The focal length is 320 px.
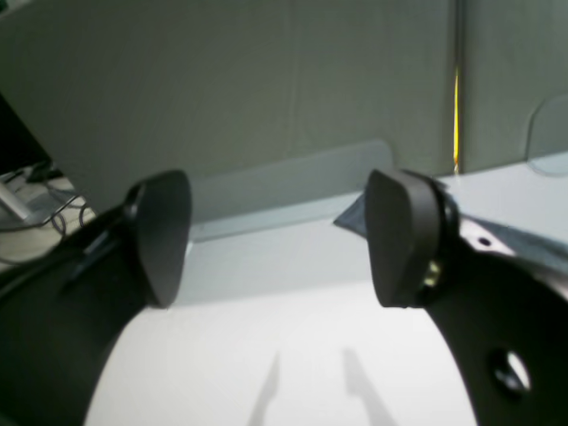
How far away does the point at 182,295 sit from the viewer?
1.831 ft

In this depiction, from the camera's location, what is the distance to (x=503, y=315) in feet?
0.198

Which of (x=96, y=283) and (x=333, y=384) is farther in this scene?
(x=333, y=384)

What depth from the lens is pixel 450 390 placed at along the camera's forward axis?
30.5 cm

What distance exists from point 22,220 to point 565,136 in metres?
1.447

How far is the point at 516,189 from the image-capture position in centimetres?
50.0

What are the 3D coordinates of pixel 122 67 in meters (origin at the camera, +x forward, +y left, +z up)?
(0.532, 0.267, 0.239)

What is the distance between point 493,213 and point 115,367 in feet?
1.992

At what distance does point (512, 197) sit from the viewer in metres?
0.490

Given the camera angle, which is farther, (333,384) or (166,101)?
(166,101)

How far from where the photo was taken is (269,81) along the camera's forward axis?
0.524 metres

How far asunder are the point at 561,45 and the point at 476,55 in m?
0.116

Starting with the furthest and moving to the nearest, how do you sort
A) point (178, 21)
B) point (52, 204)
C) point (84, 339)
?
point (52, 204)
point (178, 21)
point (84, 339)

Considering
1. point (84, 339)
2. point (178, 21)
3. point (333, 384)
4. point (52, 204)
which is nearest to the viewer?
point (84, 339)

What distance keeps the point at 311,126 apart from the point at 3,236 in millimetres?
1072

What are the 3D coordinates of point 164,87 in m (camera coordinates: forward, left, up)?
(0.546, 0.202, 0.211)

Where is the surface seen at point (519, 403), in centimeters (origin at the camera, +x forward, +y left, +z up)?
(5.7, -4.3, -3.5)

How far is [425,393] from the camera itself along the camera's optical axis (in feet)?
1.022

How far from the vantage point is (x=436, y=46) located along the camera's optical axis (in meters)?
0.473

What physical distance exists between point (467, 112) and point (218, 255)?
19.80 inches

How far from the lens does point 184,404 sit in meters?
0.385

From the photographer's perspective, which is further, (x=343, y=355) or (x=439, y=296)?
(x=343, y=355)

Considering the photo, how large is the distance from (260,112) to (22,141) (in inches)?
37.72
